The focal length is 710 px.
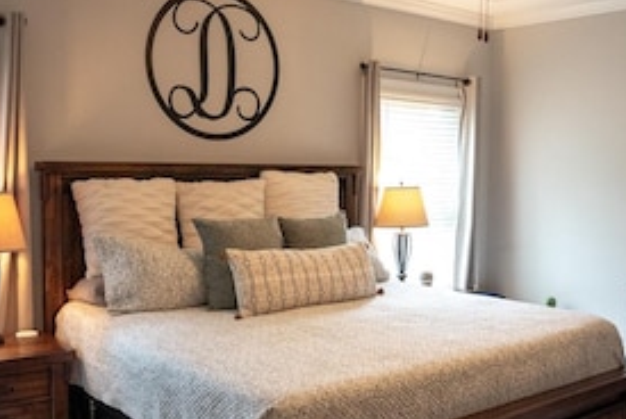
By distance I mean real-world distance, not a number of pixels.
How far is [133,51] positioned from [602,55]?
10.5ft

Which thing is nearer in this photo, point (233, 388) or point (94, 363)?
point (233, 388)

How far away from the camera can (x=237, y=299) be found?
10.6 ft

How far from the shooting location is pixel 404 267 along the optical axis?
4.92 m

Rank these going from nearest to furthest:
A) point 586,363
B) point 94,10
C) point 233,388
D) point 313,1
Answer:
point 233,388 → point 586,363 → point 94,10 → point 313,1

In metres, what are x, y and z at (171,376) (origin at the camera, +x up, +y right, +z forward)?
(-0.59, -0.50, 2.53)

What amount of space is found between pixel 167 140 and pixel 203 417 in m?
2.12

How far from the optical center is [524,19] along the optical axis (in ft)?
17.8

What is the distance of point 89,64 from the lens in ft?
12.5

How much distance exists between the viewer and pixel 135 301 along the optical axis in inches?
128

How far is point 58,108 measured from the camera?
371 cm

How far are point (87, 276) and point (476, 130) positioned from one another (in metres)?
3.21

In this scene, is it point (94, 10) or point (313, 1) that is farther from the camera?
point (313, 1)

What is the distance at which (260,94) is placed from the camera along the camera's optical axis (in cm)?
444

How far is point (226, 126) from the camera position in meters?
4.32

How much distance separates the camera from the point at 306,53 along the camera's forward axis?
4.63 m

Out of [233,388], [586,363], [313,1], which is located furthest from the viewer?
[313,1]

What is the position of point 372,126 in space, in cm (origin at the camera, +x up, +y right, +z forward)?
(57, 41, 487)

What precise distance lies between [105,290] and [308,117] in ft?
6.27

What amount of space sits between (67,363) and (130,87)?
5.04ft

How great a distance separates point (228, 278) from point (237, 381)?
1.07 meters

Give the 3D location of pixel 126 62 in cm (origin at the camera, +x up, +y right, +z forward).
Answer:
(80, -102, 391)

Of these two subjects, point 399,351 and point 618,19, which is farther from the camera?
point 618,19
